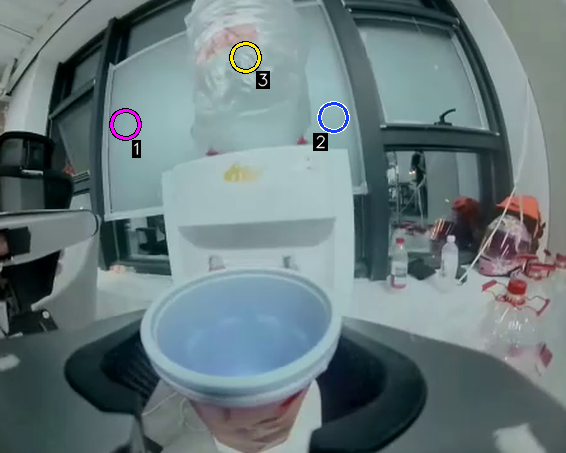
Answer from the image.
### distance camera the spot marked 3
278mm, roughly.

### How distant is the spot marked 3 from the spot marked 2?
My estimate is 744mm.

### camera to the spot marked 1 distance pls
I'd say 920mm.

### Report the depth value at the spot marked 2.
It's 905mm away.

